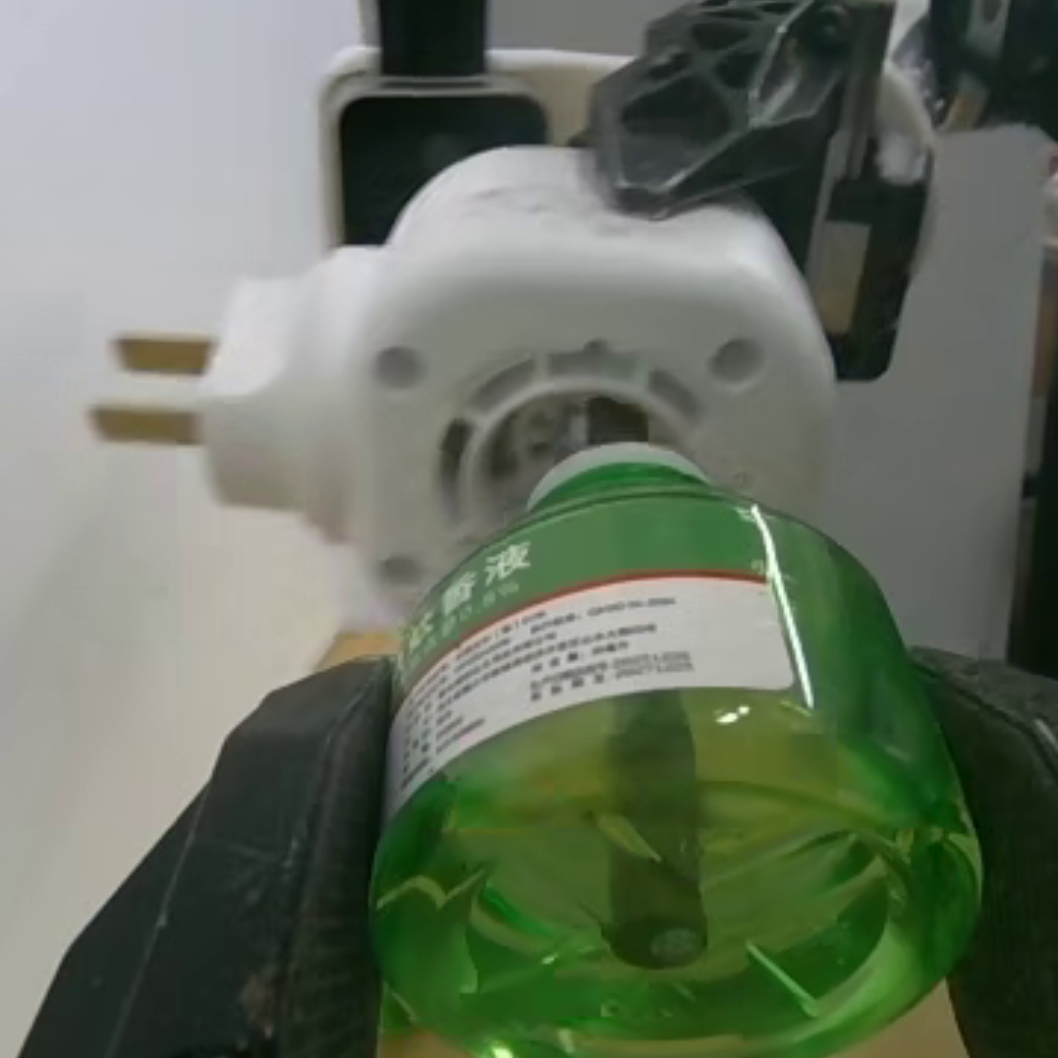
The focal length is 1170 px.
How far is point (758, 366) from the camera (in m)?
0.122
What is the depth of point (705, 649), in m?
0.073
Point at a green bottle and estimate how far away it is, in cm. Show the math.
Position in the image: (682, 850)
Endpoints: (392, 740), (963, 807)
Size in the image = sqrt((963 - 392)**2 + (807 - 740)**2) = 575 px
True size ~ 3.8 cm
Distance = focal length * true size / size in the image = 1170 * 3.8 / 575 = 7.7 cm
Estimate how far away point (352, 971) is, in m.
0.073
